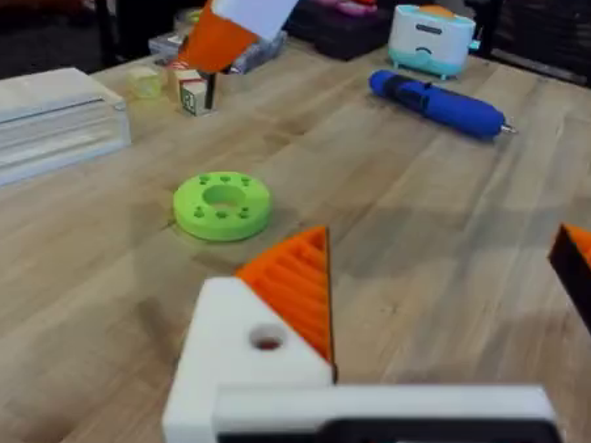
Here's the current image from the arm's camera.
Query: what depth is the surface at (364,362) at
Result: 333 millimetres
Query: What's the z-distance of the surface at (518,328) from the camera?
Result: 365 millimetres
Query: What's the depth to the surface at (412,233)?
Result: 452 millimetres
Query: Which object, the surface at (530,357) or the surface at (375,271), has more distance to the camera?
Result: the surface at (375,271)
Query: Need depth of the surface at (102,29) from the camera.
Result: 2724 millimetres
